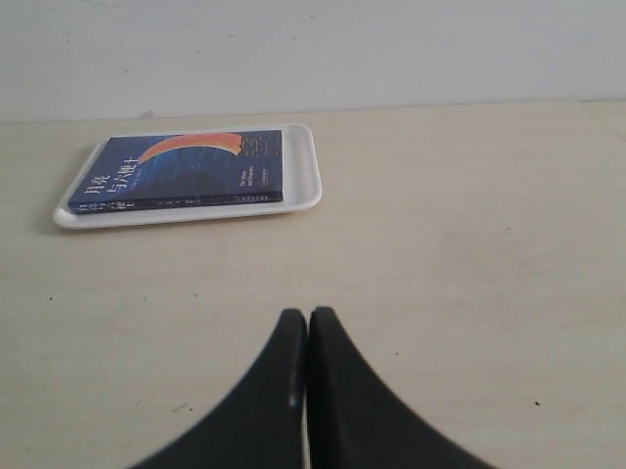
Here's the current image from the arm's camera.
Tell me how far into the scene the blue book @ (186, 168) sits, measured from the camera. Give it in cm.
52.3 cm
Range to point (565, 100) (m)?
0.664 m
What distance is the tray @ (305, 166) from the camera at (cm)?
53.9 cm
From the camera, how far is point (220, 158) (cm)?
54.0 cm
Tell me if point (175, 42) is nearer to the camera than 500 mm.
no
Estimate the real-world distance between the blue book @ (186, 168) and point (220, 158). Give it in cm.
4.0 cm
